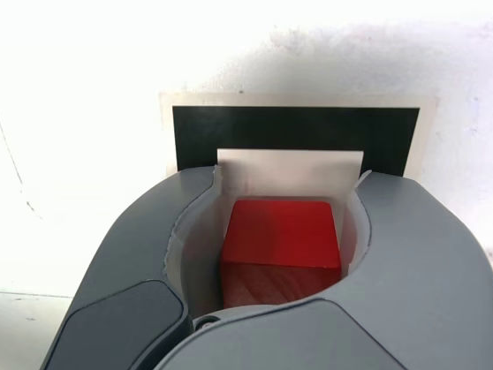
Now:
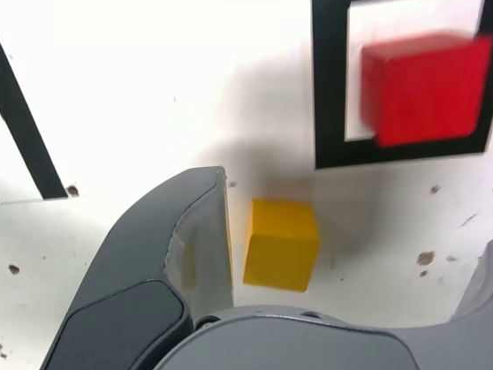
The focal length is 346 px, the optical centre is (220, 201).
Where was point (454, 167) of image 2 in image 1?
hidden
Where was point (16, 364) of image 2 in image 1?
out of view
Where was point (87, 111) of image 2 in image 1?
out of view
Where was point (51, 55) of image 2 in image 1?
out of view
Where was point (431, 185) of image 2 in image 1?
hidden
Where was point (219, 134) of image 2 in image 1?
[81, 251]
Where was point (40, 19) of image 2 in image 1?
out of view
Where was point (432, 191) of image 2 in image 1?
hidden
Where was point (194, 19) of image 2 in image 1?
[45, 135]
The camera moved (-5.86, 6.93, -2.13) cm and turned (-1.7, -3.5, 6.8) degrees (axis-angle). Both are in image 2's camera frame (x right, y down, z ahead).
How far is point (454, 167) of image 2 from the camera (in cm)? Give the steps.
In image 1: hidden, so can't triangulate
Depth ≈ 20.6 cm
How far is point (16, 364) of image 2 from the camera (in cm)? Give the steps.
In image 1: out of view, so can't triangulate
Depth ≈ 35.6 cm
